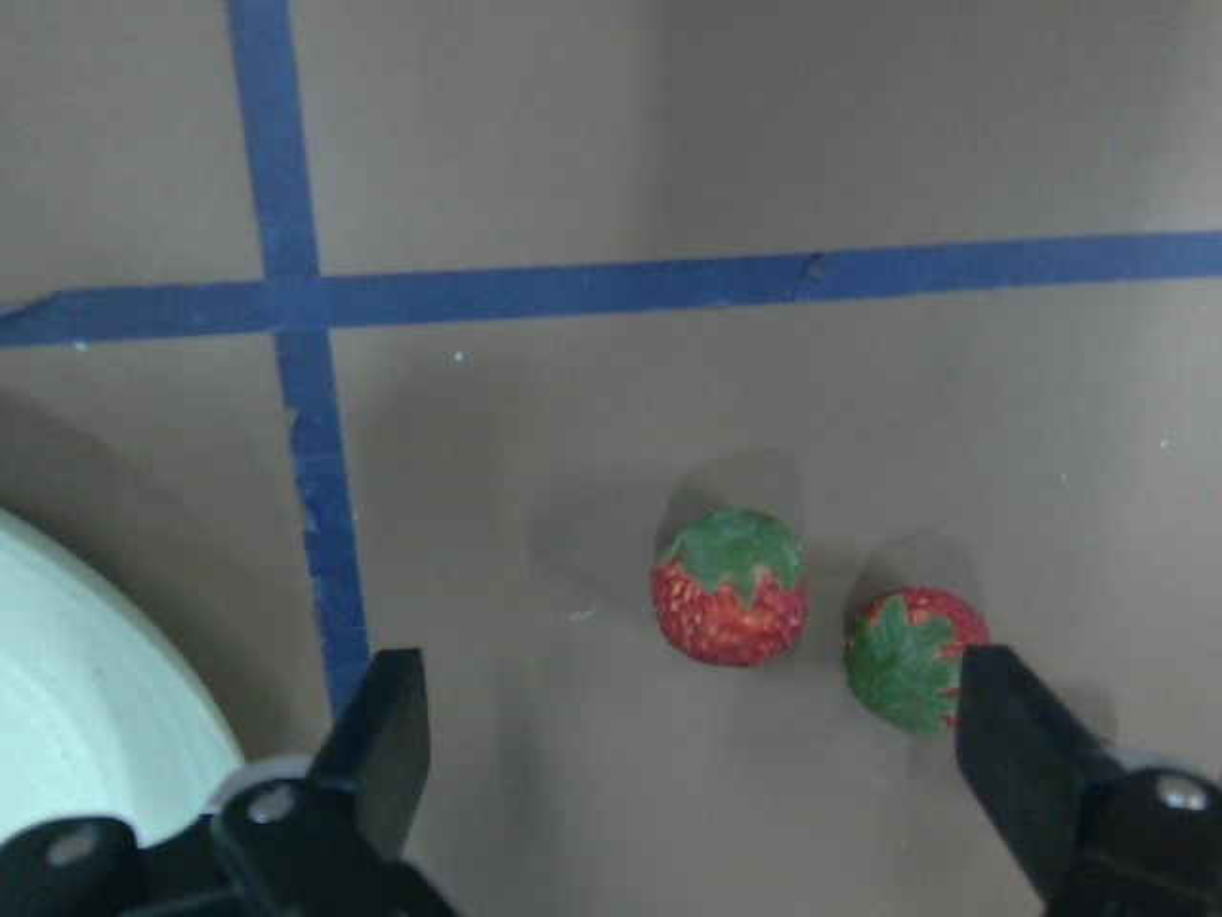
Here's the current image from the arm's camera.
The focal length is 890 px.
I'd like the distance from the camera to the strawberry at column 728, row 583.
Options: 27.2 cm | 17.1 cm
17.1 cm

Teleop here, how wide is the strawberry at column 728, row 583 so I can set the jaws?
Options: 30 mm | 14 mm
30 mm

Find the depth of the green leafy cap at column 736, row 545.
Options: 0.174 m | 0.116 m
0.174 m

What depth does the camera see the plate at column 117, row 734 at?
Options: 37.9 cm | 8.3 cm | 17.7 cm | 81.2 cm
17.7 cm

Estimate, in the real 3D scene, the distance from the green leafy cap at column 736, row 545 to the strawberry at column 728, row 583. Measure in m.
0.008 m

